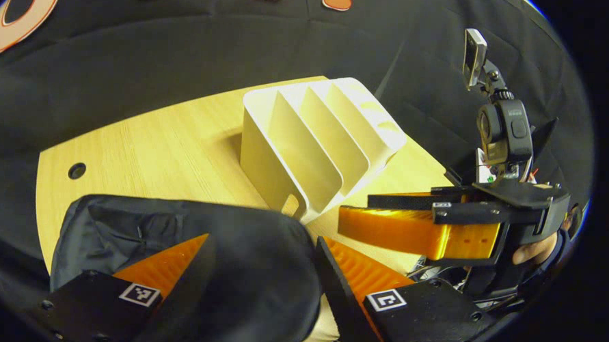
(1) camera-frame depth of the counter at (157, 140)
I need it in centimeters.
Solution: 44.1 cm.
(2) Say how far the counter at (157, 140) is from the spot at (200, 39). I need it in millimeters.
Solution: 307 mm.
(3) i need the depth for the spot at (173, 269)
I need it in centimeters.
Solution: 8.1 cm.
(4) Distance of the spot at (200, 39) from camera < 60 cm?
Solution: Yep.
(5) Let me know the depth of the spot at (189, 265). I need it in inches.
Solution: 3.5 in.
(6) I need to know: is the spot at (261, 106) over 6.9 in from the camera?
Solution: Yep.
